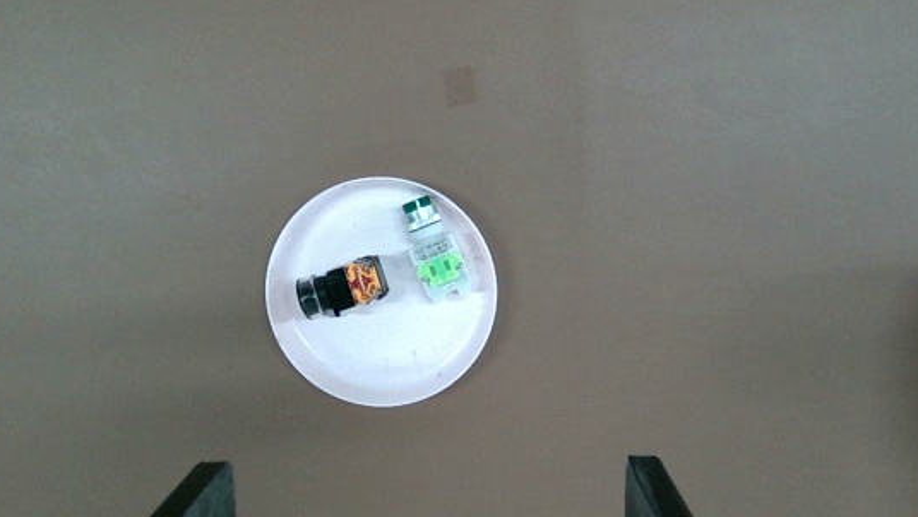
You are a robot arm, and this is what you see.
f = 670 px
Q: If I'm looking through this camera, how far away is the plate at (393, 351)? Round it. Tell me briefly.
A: Relative to the camera, the plate at (393, 351) sits at a depth of 55 cm.
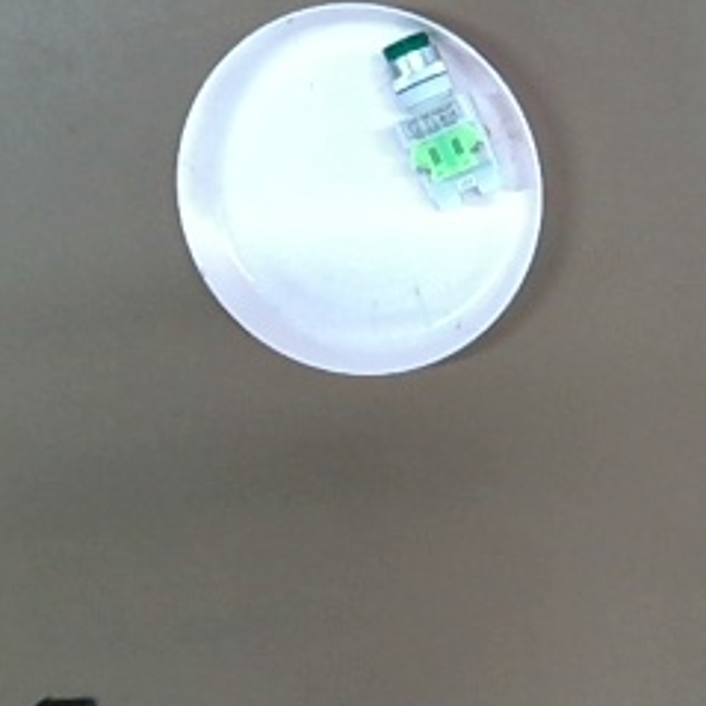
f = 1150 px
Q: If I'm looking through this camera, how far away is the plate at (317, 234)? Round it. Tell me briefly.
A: Relative to the camera, the plate at (317, 234) sits at a depth of 59 cm.
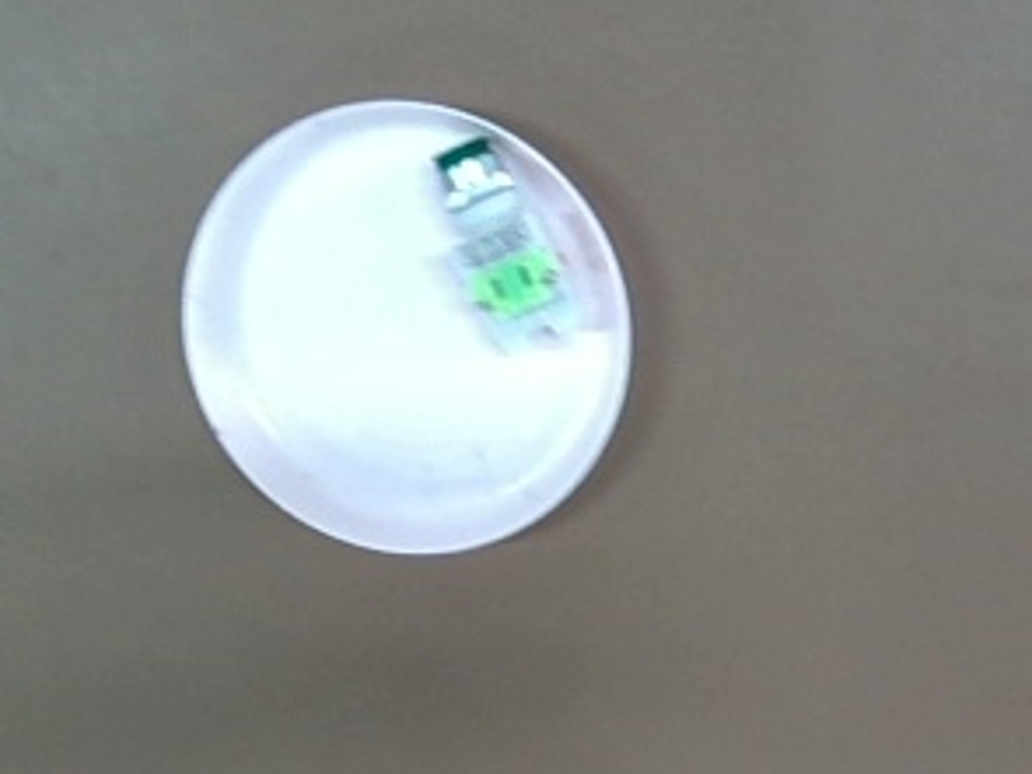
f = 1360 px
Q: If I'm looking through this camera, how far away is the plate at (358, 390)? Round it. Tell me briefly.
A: Relative to the camera, the plate at (358, 390) sits at a depth of 58 cm.
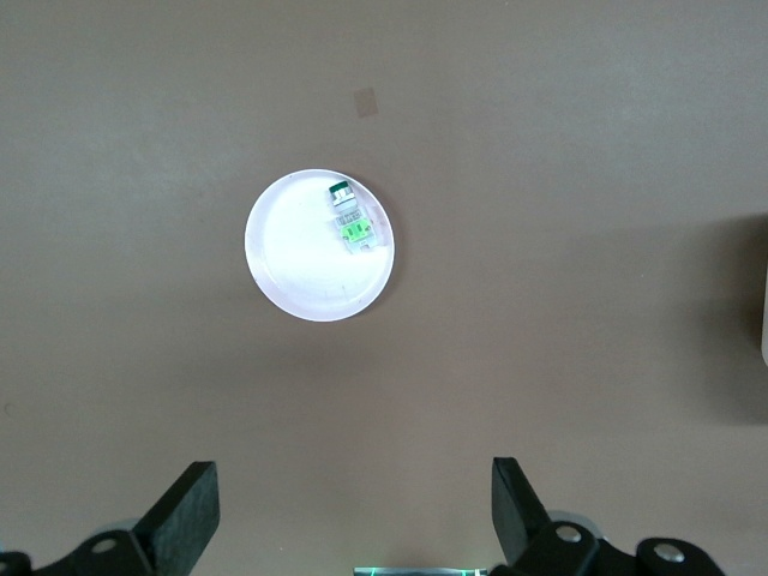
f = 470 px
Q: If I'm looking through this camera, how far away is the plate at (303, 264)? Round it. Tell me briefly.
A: Relative to the camera, the plate at (303, 264) sits at a depth of 58 cm.
